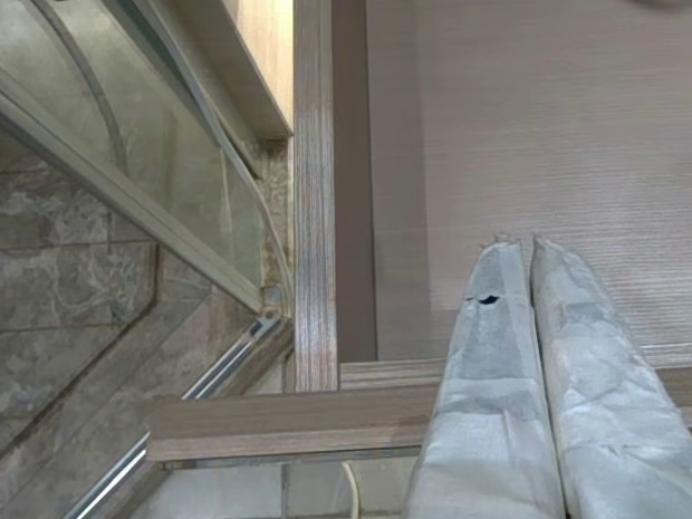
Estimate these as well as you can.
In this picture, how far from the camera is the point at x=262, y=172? 27.5 inches.
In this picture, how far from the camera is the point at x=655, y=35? 17.3 inches.
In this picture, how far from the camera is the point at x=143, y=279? 28.1 inches.
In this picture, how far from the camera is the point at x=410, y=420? 8.2 inches.
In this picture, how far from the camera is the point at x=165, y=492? 26.2 inches.
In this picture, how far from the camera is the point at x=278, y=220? 26.6 inches.
